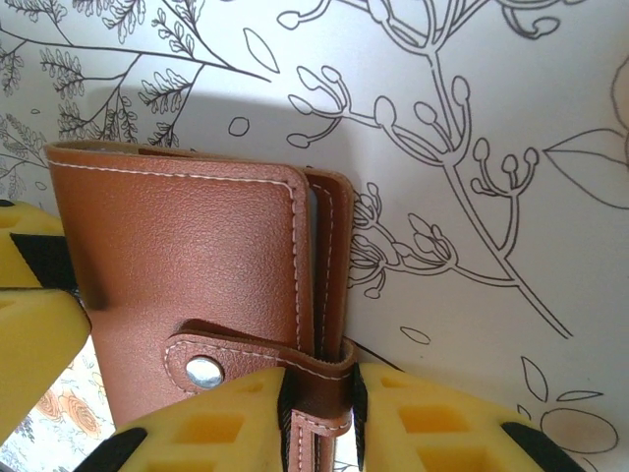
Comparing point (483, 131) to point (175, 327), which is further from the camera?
point (175, 327)

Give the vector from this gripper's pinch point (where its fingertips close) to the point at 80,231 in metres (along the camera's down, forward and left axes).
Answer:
(-0.037, 0.001, 0.060)

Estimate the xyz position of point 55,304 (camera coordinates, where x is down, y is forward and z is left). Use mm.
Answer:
(16, 88, 61)

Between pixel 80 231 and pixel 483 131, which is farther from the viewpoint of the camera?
pixel 80 231

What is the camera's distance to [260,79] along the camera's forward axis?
81mm

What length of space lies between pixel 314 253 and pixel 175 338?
4.3 cm

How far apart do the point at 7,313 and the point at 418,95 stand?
0.09 m

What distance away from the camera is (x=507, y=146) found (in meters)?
0.06

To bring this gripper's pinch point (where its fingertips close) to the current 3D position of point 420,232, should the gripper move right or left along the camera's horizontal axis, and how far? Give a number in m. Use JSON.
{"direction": "right", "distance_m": 0.019}

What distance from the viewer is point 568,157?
2.40 inches

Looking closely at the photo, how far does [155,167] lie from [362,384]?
0.06 metres

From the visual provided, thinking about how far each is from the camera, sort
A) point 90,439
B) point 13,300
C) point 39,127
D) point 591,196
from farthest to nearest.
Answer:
point 90,439, point 39,127, point 13,300, point 591,196

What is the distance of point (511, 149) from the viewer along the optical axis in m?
0.06

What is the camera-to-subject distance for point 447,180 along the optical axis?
0.07m

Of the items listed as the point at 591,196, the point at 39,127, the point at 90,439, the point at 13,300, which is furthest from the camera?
the point at 90,439

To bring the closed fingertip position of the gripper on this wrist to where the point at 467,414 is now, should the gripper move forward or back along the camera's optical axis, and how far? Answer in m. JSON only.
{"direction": "back", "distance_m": 0.027}

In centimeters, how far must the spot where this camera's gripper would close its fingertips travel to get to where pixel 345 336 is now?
1.2

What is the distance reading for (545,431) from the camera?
79 millimetres

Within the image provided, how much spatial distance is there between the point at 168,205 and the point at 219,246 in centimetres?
1.4

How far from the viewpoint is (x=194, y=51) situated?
8.7cm

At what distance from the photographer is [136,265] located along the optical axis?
9.3 centimetres

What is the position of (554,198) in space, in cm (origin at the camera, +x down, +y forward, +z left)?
(-0.6, 6.4, -4.0)

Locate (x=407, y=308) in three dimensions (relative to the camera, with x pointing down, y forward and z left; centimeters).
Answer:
(1.6, 8.4, -2.0)

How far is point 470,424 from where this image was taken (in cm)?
6.3

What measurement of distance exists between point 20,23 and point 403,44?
0.378 feet
